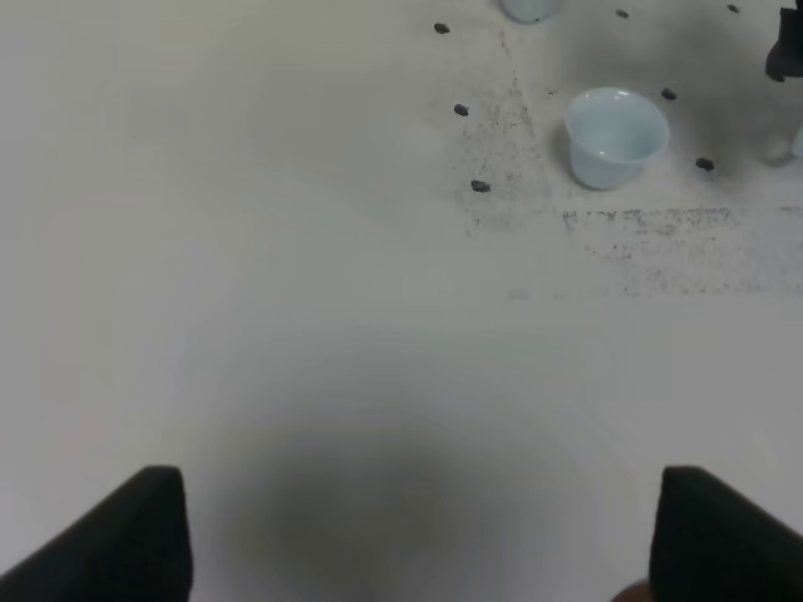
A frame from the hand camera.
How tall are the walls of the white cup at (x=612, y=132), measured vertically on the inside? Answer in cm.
approx. 2.9 cm
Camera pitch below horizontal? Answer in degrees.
approx. 56°
